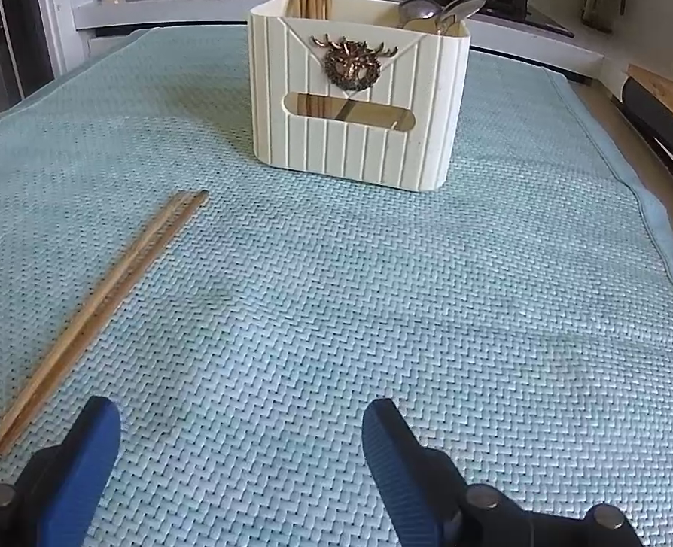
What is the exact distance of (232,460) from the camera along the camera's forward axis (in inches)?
7.38

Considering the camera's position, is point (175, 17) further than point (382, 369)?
Yes

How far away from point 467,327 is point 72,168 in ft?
1.140

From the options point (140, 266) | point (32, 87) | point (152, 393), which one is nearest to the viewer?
point (152, 393)

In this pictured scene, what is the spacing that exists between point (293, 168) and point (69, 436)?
313mm

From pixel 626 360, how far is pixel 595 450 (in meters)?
0.074

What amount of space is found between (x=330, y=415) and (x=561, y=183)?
1.049 ft

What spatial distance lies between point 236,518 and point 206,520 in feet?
0.041

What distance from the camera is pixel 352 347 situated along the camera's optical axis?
243 millimetres

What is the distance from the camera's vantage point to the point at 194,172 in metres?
0.359

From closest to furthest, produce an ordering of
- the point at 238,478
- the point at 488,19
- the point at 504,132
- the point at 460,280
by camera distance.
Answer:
1. the point at 238,478
2. the point at 460,280
3. the point at 504,132
4. the point at 488,19

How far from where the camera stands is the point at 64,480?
2.80 inches

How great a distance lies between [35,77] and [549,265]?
100.1cm

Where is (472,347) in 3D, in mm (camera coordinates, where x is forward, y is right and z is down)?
(249, 77, 40)

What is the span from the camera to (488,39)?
0.696 meters

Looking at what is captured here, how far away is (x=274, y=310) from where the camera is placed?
255 millimetres

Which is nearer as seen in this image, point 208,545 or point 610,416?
point 208,545

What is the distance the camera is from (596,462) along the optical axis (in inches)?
7.83

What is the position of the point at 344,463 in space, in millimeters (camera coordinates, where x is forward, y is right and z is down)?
(193, 6, 83)

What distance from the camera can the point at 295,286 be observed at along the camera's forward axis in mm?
273

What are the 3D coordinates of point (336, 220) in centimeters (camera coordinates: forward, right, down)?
(31.5, 0.0, -3.6)

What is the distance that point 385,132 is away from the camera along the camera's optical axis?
329 millimetres

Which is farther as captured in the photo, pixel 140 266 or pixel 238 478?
pixel 140 266
